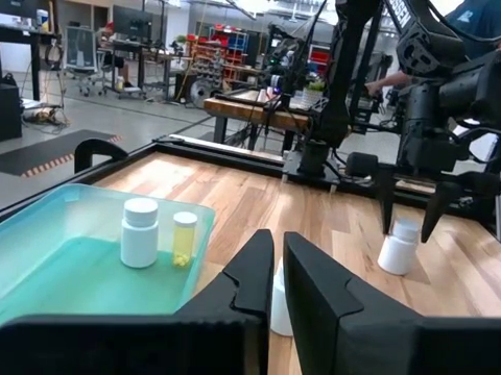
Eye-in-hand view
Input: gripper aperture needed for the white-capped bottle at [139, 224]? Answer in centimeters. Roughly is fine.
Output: 4
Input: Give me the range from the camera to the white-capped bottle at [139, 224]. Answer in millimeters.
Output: 365
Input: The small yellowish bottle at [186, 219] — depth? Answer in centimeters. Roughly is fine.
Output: 38
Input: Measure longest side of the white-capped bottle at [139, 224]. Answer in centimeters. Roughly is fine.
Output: 8
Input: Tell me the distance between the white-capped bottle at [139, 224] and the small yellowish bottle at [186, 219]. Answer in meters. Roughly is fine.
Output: 0.05
